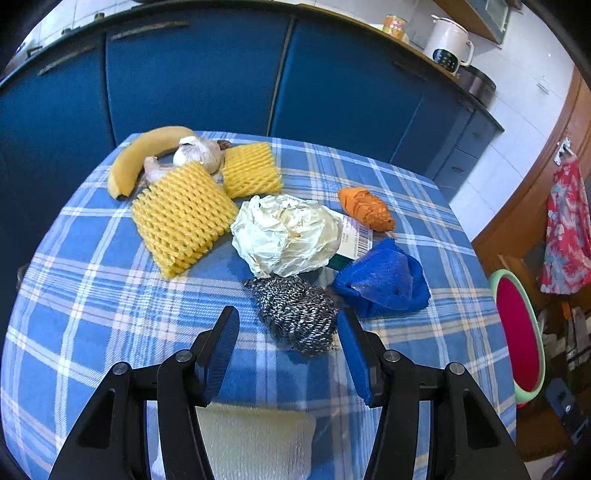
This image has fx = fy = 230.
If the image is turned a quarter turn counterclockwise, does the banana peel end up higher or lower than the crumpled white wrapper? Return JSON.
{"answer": "lower"}

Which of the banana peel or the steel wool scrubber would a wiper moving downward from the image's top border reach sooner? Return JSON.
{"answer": "the banana peel"}

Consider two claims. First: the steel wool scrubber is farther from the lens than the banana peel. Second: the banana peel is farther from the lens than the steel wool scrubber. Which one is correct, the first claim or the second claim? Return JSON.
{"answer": "the second claim"}

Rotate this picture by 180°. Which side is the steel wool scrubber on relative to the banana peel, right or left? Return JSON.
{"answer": "left"}

